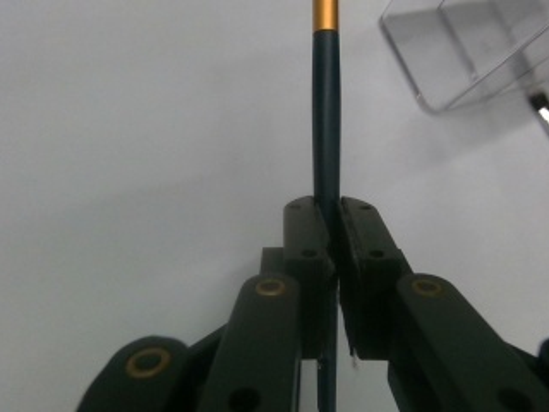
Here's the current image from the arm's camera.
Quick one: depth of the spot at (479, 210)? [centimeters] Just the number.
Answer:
16.7
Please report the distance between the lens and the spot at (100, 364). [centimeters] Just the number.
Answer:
11.5
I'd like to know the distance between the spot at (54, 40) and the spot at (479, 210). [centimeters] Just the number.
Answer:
18.9
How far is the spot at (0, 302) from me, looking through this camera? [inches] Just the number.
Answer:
4.5
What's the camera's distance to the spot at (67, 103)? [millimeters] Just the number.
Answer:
135
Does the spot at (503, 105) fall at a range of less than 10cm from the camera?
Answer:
No
